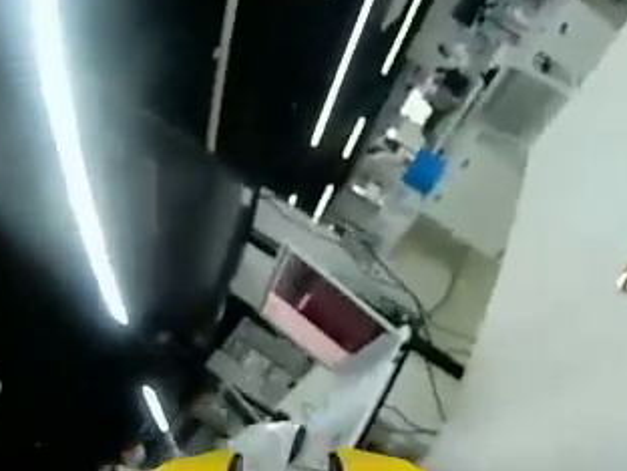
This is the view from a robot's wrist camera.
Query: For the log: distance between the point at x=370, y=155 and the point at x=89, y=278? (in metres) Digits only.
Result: 3.62
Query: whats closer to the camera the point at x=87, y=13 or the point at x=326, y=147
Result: point at x=87, y=13
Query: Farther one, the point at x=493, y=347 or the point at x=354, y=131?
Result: point at x=354, y=131
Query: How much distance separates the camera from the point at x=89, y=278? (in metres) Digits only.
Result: 2.99
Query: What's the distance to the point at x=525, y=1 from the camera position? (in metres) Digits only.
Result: 3.43
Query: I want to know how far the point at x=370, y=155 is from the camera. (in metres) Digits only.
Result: 5.29
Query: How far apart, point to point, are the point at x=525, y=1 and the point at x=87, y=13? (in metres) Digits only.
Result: 3.86
